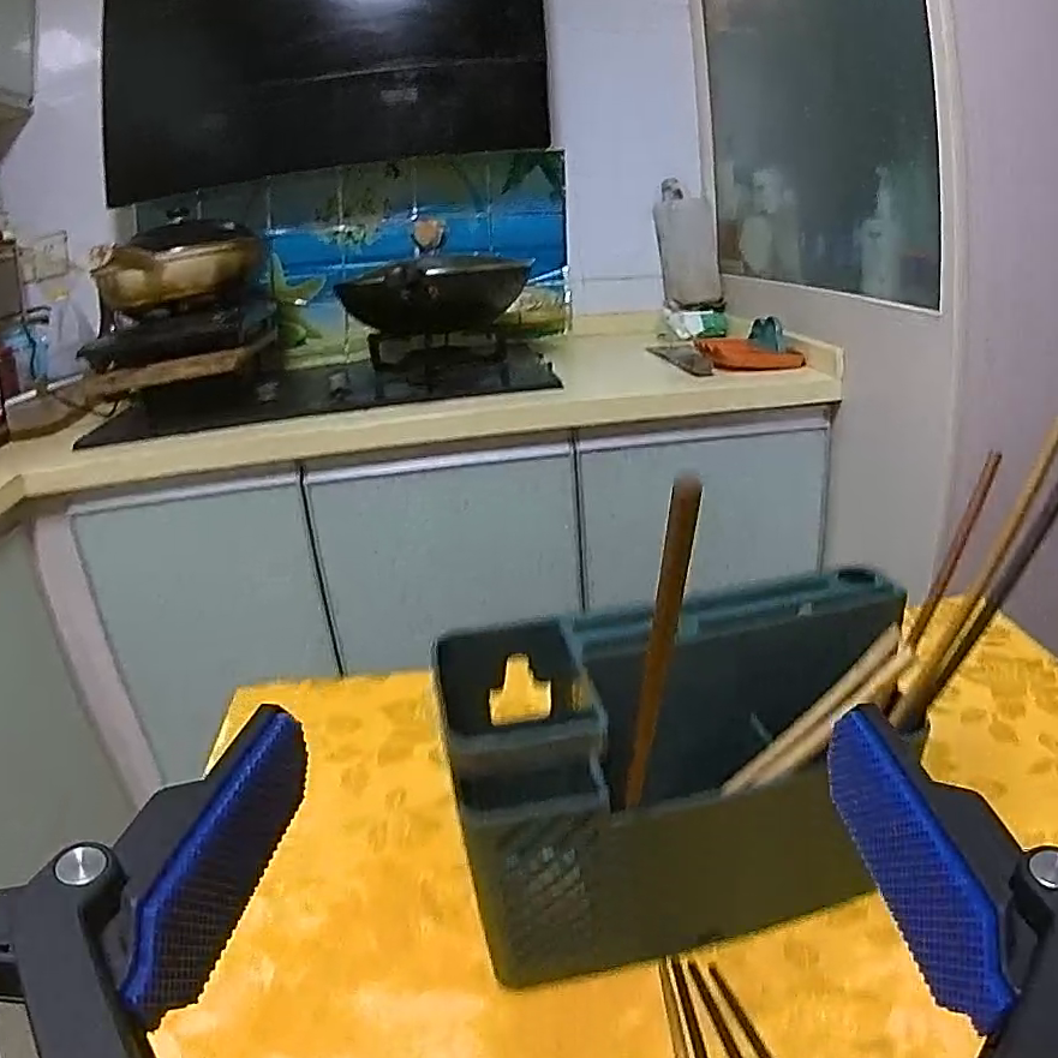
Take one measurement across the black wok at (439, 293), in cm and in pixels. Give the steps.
Real size ≈ 28.5 cm
Opposite edges: (343, 303), (524, 285)
Size in pixels = √((524 - 343)² + (303 - 285)²) = 182 px
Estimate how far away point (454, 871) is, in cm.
38.1
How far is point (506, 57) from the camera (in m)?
1.143
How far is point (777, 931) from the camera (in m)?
0.324
